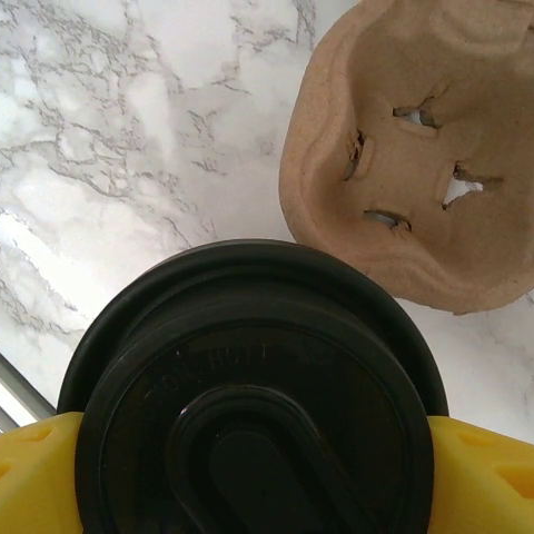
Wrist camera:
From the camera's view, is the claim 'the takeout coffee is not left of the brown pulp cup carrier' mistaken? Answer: yes
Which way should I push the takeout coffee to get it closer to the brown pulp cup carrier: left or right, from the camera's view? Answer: right
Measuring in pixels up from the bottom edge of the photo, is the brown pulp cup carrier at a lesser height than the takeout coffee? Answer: no
